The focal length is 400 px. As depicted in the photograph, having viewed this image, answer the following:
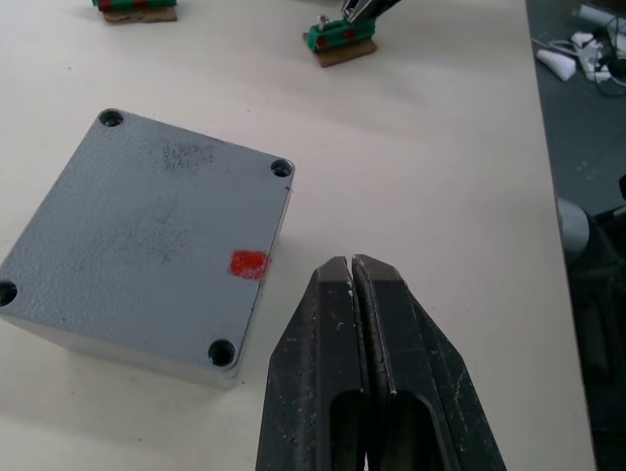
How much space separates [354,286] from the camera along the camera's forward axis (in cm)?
7.9

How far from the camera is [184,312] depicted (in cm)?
11.3

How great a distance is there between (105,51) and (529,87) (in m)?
0.28

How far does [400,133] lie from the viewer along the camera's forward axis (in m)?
0.24

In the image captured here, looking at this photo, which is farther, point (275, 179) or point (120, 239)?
point (275, 179)

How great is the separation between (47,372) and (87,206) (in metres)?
0.07

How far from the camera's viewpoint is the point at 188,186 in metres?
0.13

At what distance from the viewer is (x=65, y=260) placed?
113 millimetres

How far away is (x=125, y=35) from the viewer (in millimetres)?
234

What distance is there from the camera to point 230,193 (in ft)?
0.44

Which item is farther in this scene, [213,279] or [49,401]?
[49,401]

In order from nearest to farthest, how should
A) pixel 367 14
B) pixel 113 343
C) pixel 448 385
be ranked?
1. pixel 448 385
2. pixel 113 343
3. pixel 367 14

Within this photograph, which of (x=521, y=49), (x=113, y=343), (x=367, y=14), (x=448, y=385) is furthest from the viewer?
(x=521, y=49)

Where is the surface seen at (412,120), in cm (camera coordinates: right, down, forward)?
(6.2, -7.2, 24.8)

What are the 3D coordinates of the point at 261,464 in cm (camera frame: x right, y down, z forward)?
(-0.7, 3.1, 5.3)

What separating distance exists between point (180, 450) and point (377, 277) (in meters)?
0.12

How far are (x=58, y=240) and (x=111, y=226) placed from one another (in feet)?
0.05

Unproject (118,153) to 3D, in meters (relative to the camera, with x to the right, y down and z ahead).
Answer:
(-0.066, -0.028, 0.133)

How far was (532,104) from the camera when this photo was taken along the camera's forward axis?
280 millimetres

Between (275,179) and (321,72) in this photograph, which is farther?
(321,72)

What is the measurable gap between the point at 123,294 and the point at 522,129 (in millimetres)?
264

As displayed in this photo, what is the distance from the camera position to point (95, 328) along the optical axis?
106 millimetres

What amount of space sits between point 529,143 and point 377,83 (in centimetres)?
10.8
